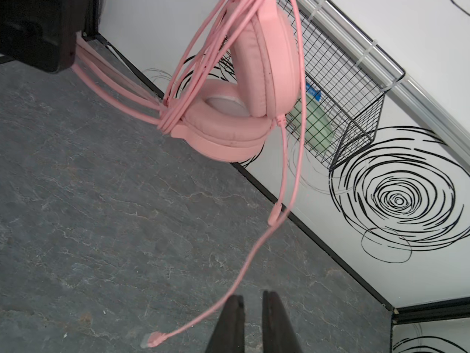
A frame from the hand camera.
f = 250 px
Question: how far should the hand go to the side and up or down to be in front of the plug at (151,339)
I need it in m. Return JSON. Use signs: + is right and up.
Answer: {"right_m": -0.164, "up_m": -0.343}

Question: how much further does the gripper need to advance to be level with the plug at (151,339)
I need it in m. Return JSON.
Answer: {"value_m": 0.184}

